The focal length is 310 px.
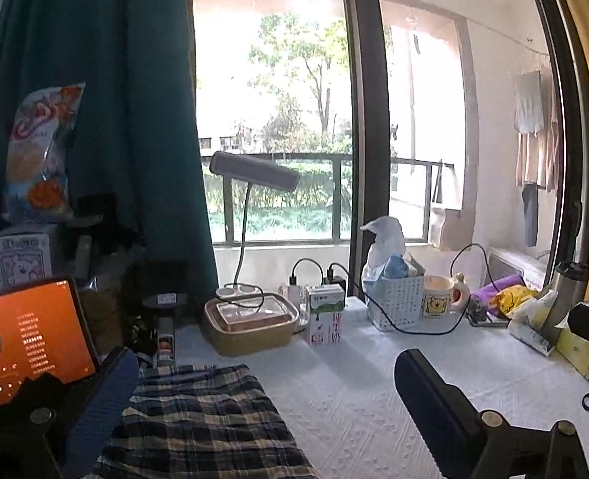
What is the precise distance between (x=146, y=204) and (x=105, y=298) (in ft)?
0.617

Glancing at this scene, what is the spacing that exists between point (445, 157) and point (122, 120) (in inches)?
91.26

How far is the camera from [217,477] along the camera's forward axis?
0.732 feet

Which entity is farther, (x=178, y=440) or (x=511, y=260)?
(x=511, y=260)

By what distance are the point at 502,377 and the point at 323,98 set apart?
716mm

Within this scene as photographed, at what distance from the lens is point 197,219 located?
0.540m

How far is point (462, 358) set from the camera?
0.472 metres

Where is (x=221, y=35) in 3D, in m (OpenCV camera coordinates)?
(-0.164, -0.506, 0.629)

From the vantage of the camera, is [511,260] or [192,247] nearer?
[192,247]

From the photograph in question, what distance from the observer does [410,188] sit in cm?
226.6

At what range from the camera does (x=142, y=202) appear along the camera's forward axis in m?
0.516

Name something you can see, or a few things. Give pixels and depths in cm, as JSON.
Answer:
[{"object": "plaid pants", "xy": [198, 454], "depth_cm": 23.9}, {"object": "white table", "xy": [370, 433], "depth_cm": 33.0}]

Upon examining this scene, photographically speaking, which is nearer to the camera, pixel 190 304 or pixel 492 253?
pixel 190 304

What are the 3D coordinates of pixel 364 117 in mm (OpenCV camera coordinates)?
(158, -273, 645)

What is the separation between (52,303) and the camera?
13.88 inches

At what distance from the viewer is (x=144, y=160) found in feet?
1.599

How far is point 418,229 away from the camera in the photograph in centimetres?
235.5

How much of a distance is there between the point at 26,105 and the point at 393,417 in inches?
34.79
